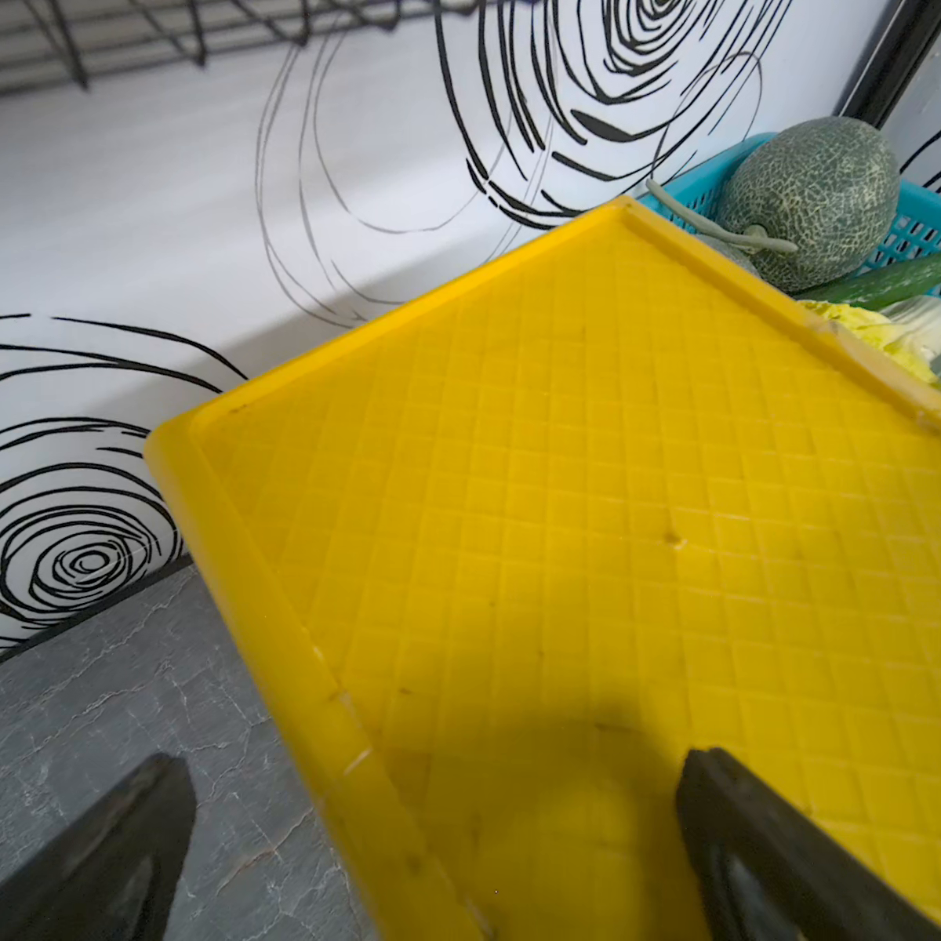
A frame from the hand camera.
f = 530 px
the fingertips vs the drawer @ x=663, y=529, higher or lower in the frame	lower
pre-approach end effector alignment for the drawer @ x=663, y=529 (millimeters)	55 right, 20 up
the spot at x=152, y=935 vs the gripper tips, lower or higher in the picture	lower
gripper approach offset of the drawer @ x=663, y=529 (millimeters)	45
